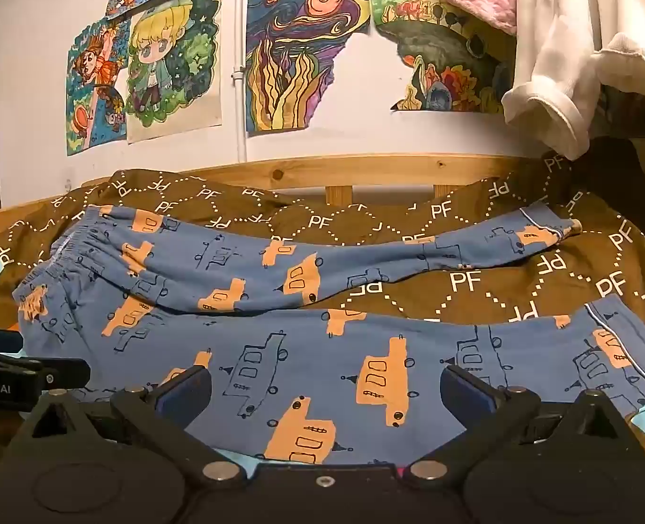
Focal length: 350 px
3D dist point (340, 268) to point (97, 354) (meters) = 0.28
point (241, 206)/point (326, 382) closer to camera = point (326, 382)
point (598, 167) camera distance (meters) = 0.37
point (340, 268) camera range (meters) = 0.38
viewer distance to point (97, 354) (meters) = 0.31
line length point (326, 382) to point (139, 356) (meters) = 0.19
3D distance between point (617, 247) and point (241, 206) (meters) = 0.52
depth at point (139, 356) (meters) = 0.31
